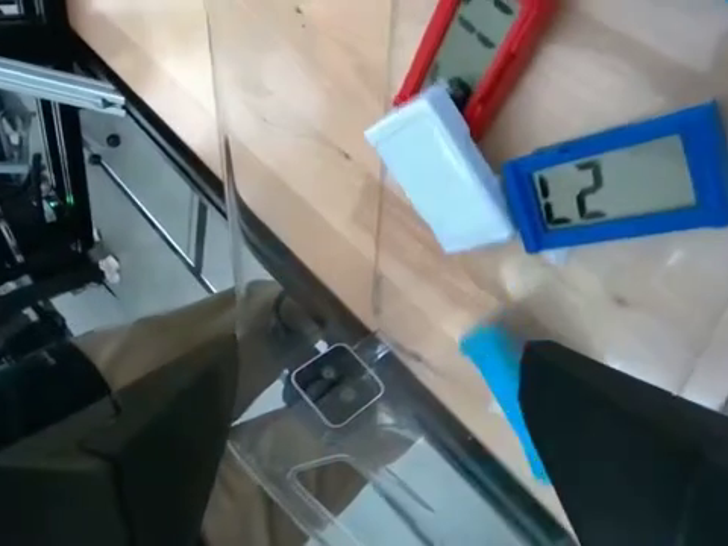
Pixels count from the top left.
The white block at column 448, row 173 sits 180 millimeters from the camera.
Point column 211, row 417 sits 87 millimeters from the camera.
From the viewpoint of this photo, point column 2, row 175 is 2188 millimeters away.
As for point column 328, row 203 and point column 615, row 429, the farther away is point column 328, row 203.
The estimated depth of point column 578, row 291 from the camera is 198 millimeters.
The camera is separated from point column 455, row 375 by 262 millimeters.
In camera coordinates, point column 293, row 188 has a depth of 297 millimeters.
